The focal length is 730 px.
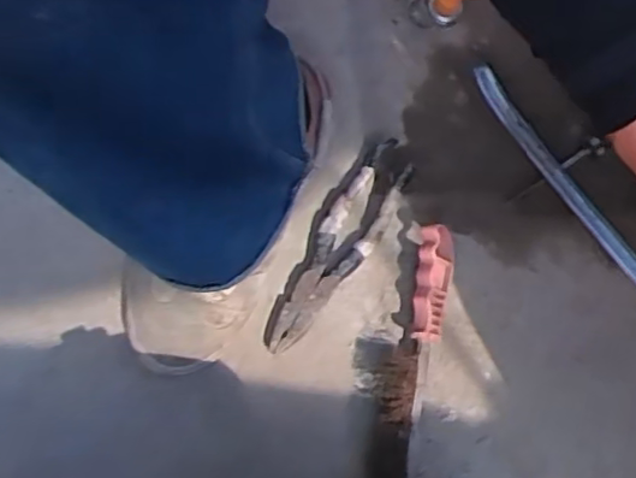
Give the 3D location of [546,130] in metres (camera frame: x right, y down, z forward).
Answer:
(0.215, -0.102, 0.679)

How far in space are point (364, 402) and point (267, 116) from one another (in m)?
0.245

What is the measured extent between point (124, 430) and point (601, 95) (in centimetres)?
43.4

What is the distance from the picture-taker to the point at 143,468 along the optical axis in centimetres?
57.6

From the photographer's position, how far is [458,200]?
661 millimetres

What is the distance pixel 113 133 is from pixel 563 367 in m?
0.434

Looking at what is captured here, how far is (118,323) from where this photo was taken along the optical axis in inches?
23.95

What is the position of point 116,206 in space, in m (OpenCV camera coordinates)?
(-0.092, -0.015, 0.338)

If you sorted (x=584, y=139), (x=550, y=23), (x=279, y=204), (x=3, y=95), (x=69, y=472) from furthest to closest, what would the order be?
(x=584, y=139)
(x=69, y=472)
(x=279, y=204)
(x=550, y=23)
(x=3, y=95)

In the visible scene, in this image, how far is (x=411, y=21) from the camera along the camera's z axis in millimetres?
717

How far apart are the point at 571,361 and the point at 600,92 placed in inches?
12.04

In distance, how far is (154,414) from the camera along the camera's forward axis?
1.946ft

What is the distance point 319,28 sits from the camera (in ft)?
2.287

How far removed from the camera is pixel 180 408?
0.598 metres

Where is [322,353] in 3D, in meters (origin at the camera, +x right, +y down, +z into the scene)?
(0.004, 0.095, 0.606)

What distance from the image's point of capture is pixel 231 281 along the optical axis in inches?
18.62

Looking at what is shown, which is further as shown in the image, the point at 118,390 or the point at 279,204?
the point at 118,390

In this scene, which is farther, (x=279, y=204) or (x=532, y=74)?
(x=532, y=74)

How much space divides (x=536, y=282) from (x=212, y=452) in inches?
12.09

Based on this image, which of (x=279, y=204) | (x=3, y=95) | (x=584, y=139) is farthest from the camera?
(x=584, y=139)

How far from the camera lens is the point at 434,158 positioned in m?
0.673

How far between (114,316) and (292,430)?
17.4 centimetres

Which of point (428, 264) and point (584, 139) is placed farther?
point (584, 139)
